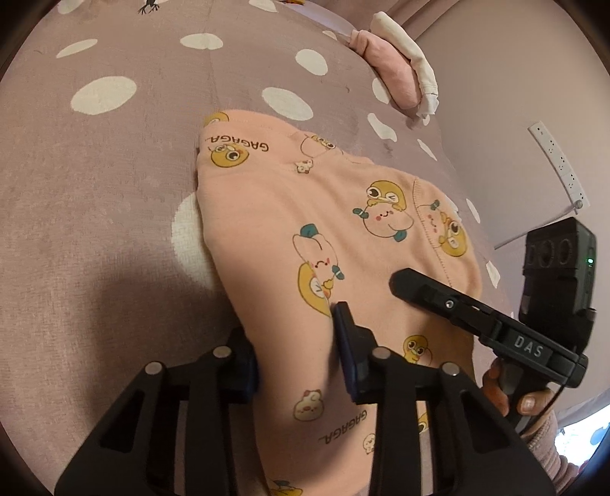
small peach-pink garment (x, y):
267,214
